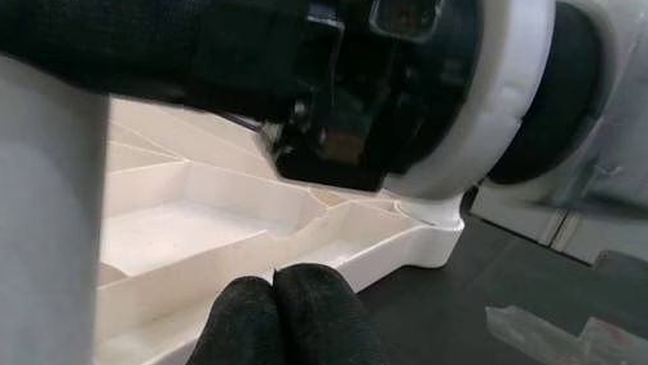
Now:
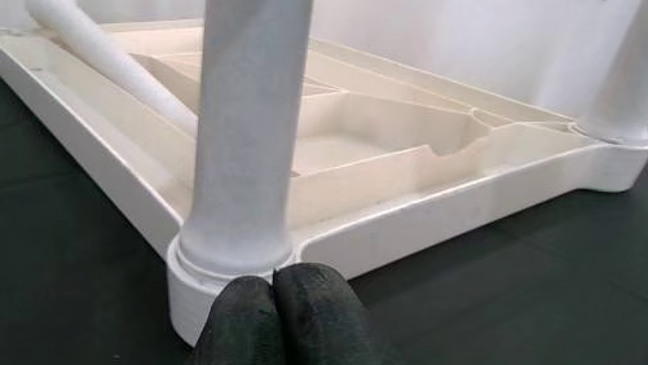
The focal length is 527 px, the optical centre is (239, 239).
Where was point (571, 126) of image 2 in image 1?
[395, 204]
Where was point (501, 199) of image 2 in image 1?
hidden
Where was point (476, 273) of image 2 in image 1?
hidden
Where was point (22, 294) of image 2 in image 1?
out of view
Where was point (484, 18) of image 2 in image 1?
hidden
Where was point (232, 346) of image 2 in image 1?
on the gripper
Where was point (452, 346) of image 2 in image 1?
out of view
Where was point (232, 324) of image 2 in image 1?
on the gripper
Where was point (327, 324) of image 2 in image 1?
on the gripper
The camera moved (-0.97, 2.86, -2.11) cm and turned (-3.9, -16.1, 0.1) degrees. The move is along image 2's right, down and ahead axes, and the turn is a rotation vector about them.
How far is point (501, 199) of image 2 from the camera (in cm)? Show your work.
Match in image 1: hidden, so can't triangulate
Depth by eye ≈ 30.1 cm
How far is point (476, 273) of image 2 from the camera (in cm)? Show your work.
Match in image 1: hidden, so can't triangulate
Depth by eye ≈ 27.4 cm
